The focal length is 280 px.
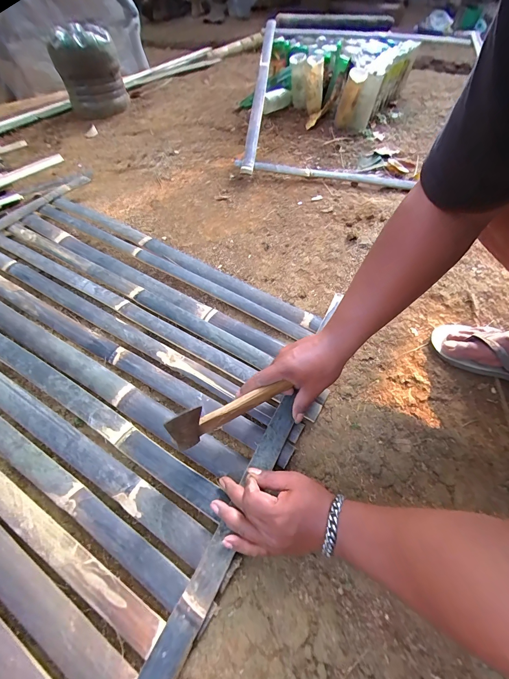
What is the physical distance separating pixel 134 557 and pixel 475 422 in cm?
54.0

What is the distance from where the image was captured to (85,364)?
19.37 inches

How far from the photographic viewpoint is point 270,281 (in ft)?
2.121

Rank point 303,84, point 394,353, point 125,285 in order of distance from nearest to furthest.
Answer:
point 394,353, point 125,285, point 303,84

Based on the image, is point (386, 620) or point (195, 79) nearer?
point (386, 620)

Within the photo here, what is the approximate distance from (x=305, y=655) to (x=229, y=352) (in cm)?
39.7

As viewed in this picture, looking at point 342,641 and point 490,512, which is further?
point 490,512

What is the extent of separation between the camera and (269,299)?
59.3cm

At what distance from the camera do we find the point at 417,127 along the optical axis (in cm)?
112.9

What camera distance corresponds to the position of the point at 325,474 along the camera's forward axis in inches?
16.29

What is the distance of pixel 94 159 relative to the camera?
0.987 m

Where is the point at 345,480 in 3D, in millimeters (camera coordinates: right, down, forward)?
(132, 204, 411)

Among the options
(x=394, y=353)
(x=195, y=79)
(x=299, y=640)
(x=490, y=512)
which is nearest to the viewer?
(x=299, y=640)

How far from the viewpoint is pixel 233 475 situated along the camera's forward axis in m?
0.398

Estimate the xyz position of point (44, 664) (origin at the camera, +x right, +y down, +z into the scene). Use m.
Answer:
(-0.218, 0.338, 0.294)

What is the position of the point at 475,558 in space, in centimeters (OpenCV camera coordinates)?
(15.1, 15.0, 19.4)

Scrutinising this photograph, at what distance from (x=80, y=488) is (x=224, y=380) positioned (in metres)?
0.251

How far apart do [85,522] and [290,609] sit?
0.894ft

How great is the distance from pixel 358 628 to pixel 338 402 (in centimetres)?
27.2

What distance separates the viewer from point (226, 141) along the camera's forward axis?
3.502ft

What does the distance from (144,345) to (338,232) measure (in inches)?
22.32

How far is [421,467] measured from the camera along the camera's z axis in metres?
0.421

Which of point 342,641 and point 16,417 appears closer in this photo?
point 342,641
